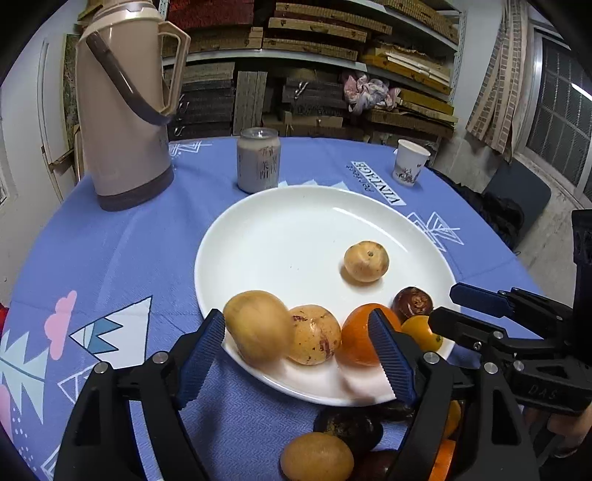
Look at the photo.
the white plate seen at (281, 237) depth beyond the pale yellow pear seen at (258, 331) (metres): 0.14
the pale yellow pear seen at (258, 331)–the white plate seen at (281, 237) distance (metres): 0.15
depth gap point (337, 217) vs the speckled fruit seen at (315, 344) (metres): 0.15
farther of the orange seen at (361, 335) and point (454, 181): point (454, 181)
range to point (445, 170) (metres): 1.41
closest between point (443, 397) and point (337, 174): point (443, 397)
